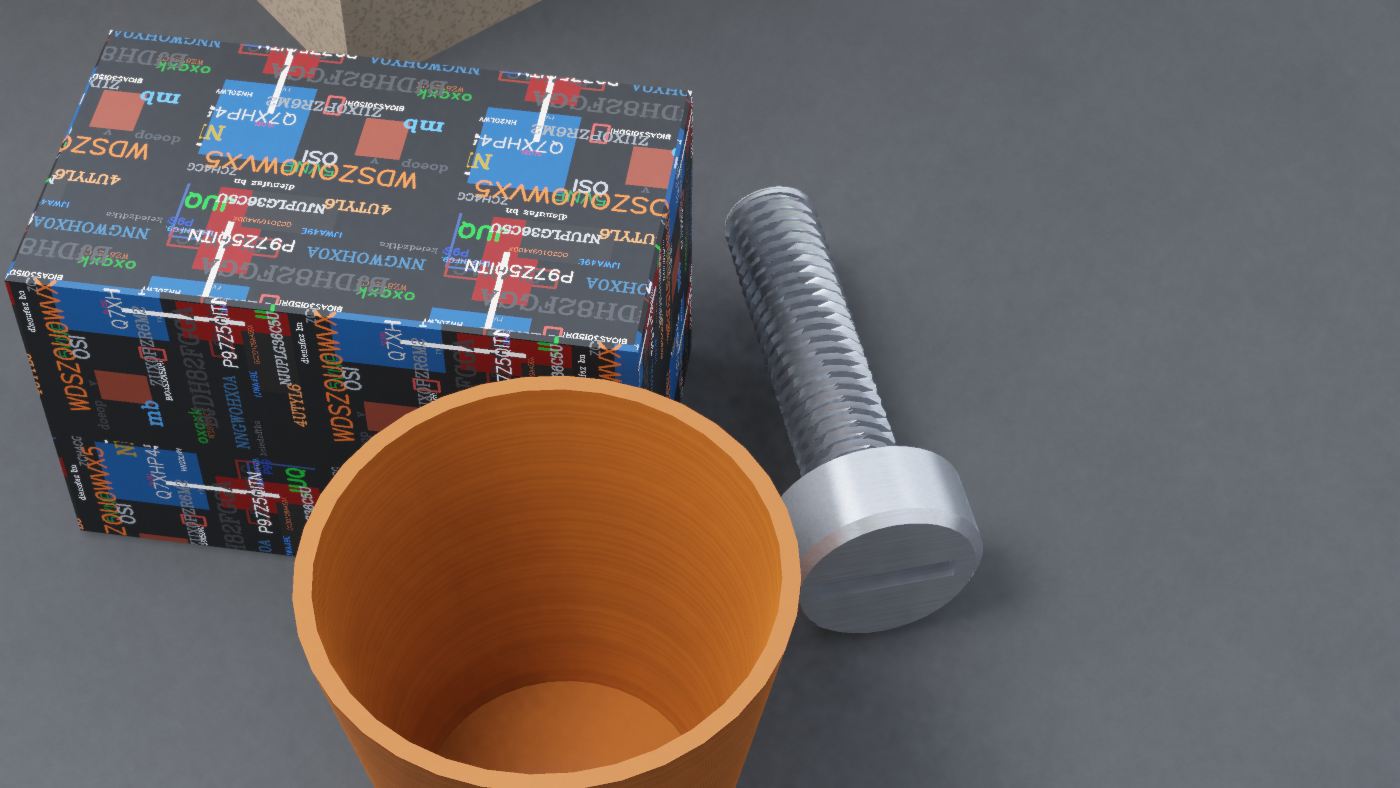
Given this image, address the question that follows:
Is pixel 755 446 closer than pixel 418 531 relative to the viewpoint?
No

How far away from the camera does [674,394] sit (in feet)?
1.682

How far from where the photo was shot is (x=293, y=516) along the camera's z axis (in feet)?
1.615

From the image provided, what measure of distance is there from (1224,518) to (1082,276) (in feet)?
0.225

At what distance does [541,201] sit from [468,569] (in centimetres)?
6.7

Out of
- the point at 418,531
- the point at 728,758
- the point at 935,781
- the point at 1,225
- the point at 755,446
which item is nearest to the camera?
the point at 728,758

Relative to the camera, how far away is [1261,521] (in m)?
0.510

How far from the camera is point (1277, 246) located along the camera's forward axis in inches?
21.96

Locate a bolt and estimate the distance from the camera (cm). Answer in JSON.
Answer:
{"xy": [855, 483], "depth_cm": 46.9}

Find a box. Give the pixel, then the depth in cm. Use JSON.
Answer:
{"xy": [331, 267], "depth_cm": 45.0}

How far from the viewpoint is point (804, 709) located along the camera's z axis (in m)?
0.482

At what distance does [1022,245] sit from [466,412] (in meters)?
0.170

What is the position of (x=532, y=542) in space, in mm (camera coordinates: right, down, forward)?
(-30, 26, 456)

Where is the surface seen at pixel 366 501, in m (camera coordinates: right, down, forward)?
(-0.056, 0.018, 0.427)

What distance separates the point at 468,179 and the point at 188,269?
0.173 ft

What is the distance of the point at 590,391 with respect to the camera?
0.433 m

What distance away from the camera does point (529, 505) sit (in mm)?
450

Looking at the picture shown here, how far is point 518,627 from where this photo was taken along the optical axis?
0.469 metres

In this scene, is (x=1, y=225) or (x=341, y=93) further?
(x=1, y=225)
